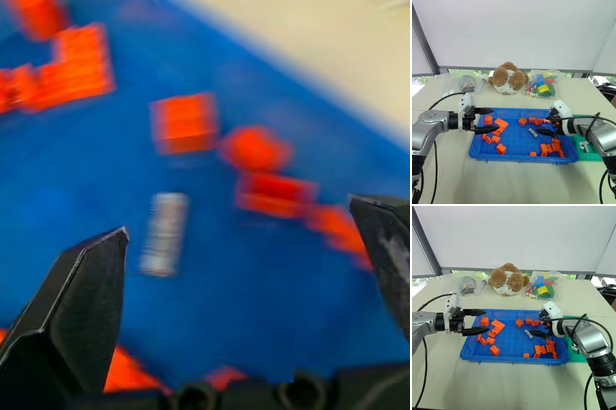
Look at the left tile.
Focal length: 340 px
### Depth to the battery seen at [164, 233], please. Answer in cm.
18.2 centimeters

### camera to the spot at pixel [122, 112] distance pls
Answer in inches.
8.4 inches

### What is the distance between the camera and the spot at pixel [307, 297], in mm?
174 millimeters

